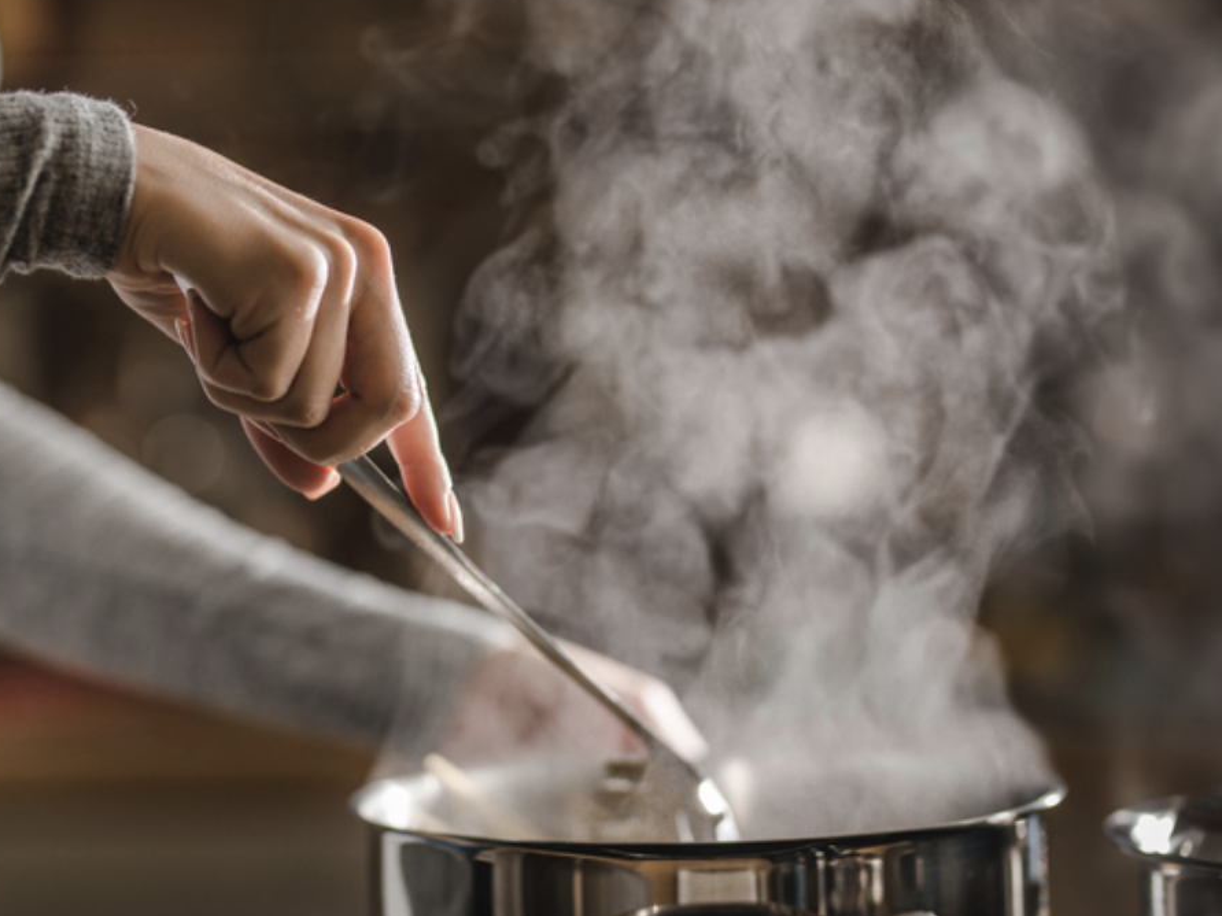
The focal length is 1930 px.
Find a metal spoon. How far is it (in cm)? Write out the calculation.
Location: (663, 758)
Endpoints: (349, 461), (738, 838)
Apparent size = √((738 − 349)² + (838 − 461)²) = 542 px
Physical size ≈ 22.5 cm
Depth = focal length × physical size ÷ apparent size = 1930 × 22.5 ÷ 542 = 80.1 cm
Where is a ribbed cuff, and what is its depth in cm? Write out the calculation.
Location: (77, 187)
Endpoints: (67, 273), (88, 98)
Apparent size = √((88 − 67)² + (273 − 98)²) = 176 px
Physical size ≈ 5.9 cm
Depth = focal length × physical size ÷ apparent size = 1930 × 5.9 ÷ 176 = 64.7 cm
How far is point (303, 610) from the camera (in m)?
1.070
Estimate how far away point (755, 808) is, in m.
0.869
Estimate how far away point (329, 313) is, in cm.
65.8
